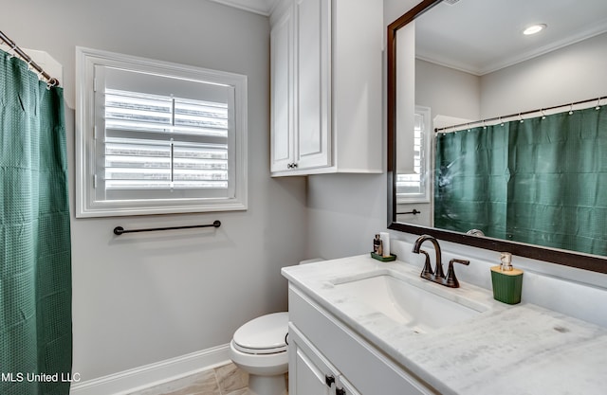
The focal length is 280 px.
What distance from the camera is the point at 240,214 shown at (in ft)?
6.86

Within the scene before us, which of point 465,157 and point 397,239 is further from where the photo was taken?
point 397,239

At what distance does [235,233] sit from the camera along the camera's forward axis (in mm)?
2074

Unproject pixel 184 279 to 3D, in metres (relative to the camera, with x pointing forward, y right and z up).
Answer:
(1.92, -0.82, -0.57)

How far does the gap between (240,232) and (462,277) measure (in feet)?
4.83

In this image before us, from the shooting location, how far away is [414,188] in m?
1.37

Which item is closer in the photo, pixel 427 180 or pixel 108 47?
pixel 427 180

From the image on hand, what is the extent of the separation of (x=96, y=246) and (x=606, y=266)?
7.50 feet

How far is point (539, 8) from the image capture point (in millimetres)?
910

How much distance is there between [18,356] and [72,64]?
149 centimetres

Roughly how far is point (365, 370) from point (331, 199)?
1278 millimetres

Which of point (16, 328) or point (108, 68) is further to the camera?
point (108, 68)

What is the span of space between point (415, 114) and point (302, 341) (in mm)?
1149

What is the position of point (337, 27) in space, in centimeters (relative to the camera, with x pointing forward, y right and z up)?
(134, 16, 81)

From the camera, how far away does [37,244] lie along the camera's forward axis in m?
1.28

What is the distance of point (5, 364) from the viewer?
100 cm

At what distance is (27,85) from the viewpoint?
1172 millimetres

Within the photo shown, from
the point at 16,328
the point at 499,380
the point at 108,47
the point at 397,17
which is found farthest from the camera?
the point at 108,47

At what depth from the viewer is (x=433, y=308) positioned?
1055mm

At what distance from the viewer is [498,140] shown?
103 centimetres

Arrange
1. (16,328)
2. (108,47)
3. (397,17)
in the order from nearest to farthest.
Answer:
1. (16,328)
2. (397,17)
3. (108,47)

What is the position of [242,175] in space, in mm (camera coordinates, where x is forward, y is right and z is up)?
(2068, -451, 161)

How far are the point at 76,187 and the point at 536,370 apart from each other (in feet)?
6.98
